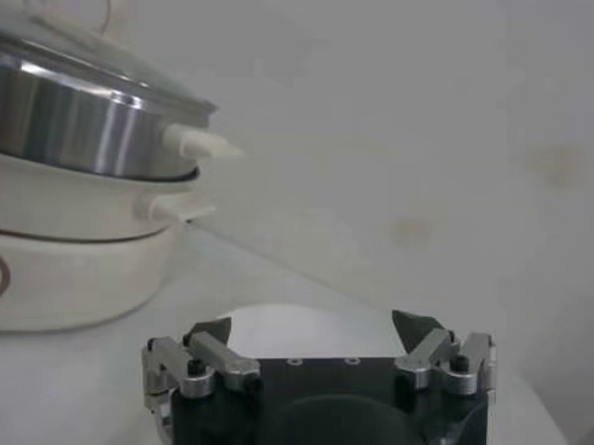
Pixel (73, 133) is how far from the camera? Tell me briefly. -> Around 27.6 cm.
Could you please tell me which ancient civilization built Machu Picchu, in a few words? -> The Inca civilization
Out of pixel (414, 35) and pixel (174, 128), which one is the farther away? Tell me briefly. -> Pixel (414, 35), it's more distant.
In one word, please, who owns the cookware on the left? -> Unknown
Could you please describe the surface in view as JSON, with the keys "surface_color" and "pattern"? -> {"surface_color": "white", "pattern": "plain"}
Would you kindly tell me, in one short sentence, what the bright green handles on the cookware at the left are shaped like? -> The handles are actually cream-coloured rather than bright green, and they are short and stick out to the side.
